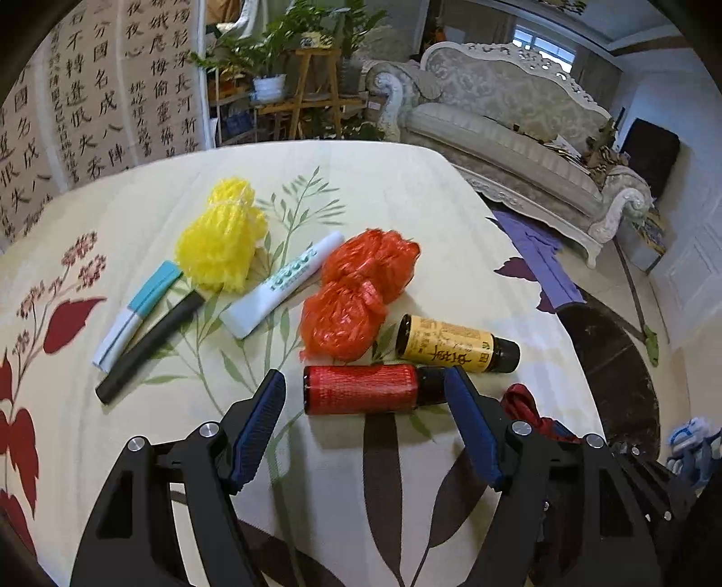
Q1. Compute the depth of the floral tablecloth at column 406, row 190 in camera coordinates.
A1. About 267 mm from the camera.

Q2. What's the camera depth reading for the point at column 562, row 288?
A2. Looks like 1155 mm.

Q3. How far is the point at column 280, row 134 away from the floral tablecloth at column 406, row 190?
A3. Approximately 1358 mm.

Q4. What's the distance to the point at column 180, row 169 from the camera position?
A4. Around 272 mm.

Q5. For this image, determine the depth of the point at column 265, row 394.
A5. That's 95 mm.

